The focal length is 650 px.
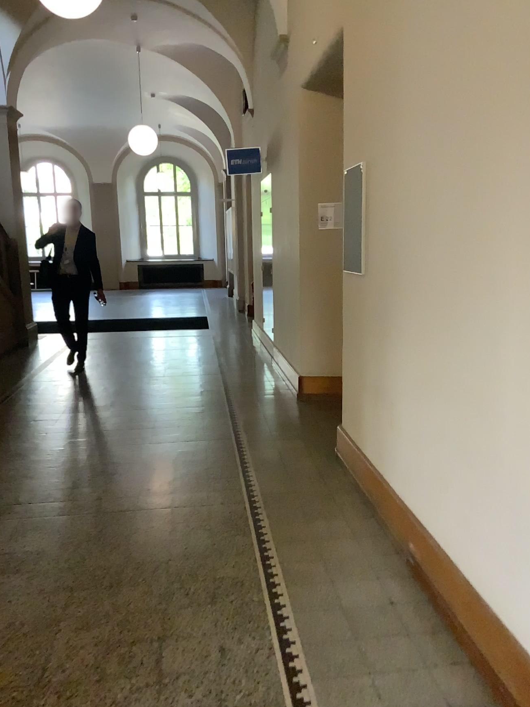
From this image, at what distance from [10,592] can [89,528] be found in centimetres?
63

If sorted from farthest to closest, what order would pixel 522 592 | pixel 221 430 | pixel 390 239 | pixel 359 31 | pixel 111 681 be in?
1. pixel 221 430
2. pixel 359 31
3. pixel 390 239
4. pixel 111 681
5. pixel 522 592

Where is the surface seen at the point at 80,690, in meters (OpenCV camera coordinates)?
(-0.60, 1.09, 2.11)

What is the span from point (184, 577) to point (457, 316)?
5.20 ft

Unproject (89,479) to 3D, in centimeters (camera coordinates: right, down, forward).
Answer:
(-107, 77, 400)

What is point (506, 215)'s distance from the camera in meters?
1.94

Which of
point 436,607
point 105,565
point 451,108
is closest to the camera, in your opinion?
point 451,108

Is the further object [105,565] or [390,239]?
[390,239]

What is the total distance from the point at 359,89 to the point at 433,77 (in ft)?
3.93

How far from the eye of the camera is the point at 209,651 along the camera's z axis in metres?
2.30

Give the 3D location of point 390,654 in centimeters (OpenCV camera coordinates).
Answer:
(44, 105, 226)

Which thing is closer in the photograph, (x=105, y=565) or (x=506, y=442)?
(x=506, y=442)

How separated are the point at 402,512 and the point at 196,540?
995 millimetres

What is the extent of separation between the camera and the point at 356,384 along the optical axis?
387 cm

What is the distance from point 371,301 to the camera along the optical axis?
11.4 feet

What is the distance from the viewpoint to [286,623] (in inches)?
96.4

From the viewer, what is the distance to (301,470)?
4111 mm

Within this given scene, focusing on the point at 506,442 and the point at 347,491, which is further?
the point at 347,491

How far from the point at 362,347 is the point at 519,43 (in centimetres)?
208

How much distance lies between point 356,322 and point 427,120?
1464mm

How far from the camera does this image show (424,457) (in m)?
2.78

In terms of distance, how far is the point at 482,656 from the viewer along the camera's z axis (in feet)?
7.03

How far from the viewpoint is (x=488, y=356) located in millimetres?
2111
